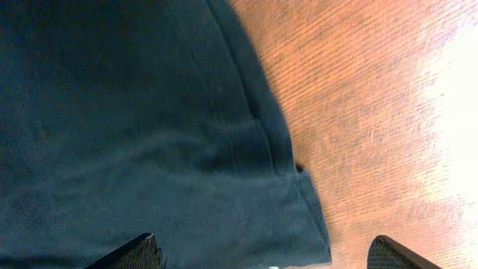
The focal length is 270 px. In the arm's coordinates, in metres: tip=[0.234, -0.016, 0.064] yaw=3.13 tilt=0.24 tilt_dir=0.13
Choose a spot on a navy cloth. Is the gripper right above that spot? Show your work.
Navy cloth: pixel (146, 148)
Spot straight below the gripper: (293, 154)
Gap right in the picture ≈ -0.098 m
Gap up in the picture ≈ -0.007 m (measured parallel to the ground, though from here the point appears above the landing spot)
Picture right, in the arm's axes = (cos(yaw), sin(yaw)) = (cos(3.13), sin(3.13)) = (-1.000, 0.012)
Picture up, in the arm's axes = (-sin(yaw), cos(yaw)) = (-0.012, -1.000)
Move = gap right × picture right + gap up × picture up = -0.098 × (-1.000, 0.012) + (-0.007) × (-0.012, -1.000) = (0.098, 0.006) m
Target = tip + move = (0.234, -0.016) + (0.098, 0.006) = (0.332, -0.010) m
Distance to move = √(0.098² + 0.006²) = 0.098 m
Lined up (within 0.02 m)? 0.098 ≥ 0.02, so no
